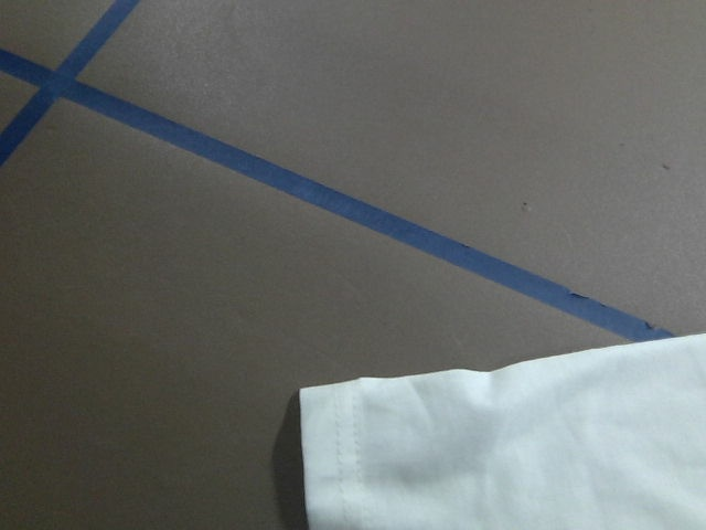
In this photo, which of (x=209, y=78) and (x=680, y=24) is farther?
(x=680, y=24)

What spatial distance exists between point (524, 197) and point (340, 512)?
0.143 m

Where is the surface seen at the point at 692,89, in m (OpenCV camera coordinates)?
(0.163, -0.086, 0.246)

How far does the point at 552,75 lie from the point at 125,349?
22.1 cm

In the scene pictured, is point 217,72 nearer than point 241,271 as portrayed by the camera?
No

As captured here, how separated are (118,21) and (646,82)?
251mm

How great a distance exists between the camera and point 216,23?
241mm

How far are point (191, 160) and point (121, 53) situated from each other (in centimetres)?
6.7

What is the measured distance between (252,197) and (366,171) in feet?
0.160

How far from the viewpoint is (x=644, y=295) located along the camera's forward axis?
20.4cm

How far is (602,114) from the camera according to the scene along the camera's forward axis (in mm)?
236

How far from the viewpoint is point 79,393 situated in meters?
0.176

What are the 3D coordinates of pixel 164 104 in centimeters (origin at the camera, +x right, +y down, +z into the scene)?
(-8.2, -7.1, 22.2)

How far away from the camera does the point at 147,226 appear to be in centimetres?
20.1

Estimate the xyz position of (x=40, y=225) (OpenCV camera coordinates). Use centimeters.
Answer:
(-12.1, -1.6, 19.8)

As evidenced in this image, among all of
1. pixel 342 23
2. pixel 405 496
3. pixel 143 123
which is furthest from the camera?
pixel 342 23

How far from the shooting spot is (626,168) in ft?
0.741

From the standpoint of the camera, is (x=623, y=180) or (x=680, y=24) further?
(x=680, y=24)

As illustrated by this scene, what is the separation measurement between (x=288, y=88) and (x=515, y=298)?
134 mm

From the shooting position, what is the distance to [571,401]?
0.183 meters

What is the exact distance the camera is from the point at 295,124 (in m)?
0.223

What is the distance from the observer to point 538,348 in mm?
193

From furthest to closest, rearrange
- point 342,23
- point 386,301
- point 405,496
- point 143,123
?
point 342,23
point 143,123
point 386,301
point 405,496
